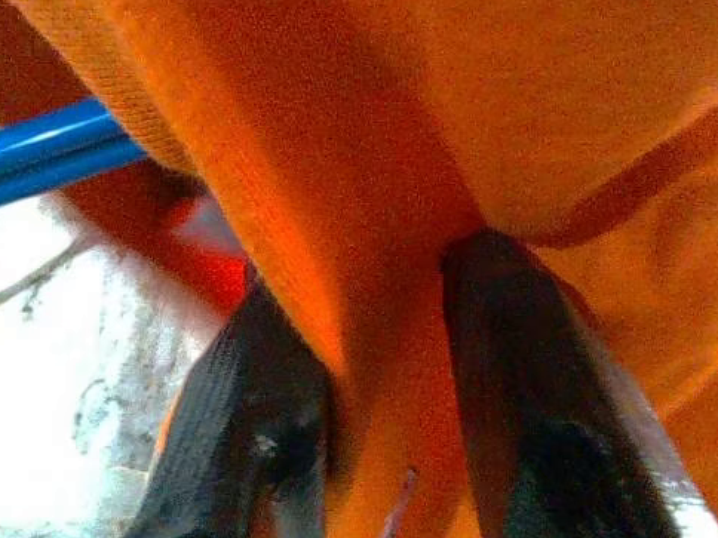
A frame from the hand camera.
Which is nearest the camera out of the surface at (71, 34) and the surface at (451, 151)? surface at (71, 34)
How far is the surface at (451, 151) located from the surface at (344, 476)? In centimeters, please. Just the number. 4.4
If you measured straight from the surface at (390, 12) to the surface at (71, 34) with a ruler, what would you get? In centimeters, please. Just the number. 3.3
